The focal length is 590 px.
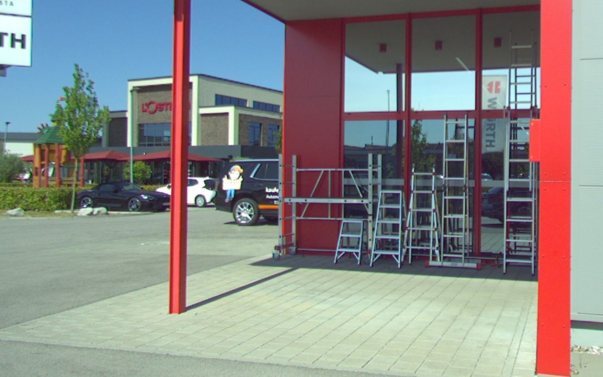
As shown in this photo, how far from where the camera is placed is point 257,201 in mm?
18097

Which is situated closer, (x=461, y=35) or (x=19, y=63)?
(x=461, y=35)

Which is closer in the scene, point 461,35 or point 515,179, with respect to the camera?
point 515,179

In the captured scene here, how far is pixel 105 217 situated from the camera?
2366cm

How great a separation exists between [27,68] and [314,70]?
4026cm

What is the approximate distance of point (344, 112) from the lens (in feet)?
32.7

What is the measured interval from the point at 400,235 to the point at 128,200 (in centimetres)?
1946

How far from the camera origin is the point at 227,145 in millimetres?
46956

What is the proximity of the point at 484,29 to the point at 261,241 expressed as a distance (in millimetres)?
6649

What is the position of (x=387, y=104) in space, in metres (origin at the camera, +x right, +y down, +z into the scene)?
(1.45, -1.36, 9.72)

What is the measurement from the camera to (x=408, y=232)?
886cm

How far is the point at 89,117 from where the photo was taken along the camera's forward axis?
2519 cm

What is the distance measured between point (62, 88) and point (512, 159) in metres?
21.3

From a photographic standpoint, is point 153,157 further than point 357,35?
Yes

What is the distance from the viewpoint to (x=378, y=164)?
948 centimetres

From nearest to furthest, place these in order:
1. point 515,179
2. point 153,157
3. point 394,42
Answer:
1. point 515,179
2. point 394,42
3. point 153,157

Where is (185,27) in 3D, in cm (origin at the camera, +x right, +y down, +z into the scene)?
(-118, -162, 625)

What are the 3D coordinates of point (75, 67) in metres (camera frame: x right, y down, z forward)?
(-8.98, -4.81, 25.30)

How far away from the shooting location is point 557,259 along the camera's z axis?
921 cm

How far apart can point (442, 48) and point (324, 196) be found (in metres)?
3.88

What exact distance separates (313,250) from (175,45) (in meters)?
4.83

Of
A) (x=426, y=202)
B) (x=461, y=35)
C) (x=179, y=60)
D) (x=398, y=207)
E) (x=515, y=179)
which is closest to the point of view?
(x=179, y=60)

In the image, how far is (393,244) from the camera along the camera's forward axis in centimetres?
961
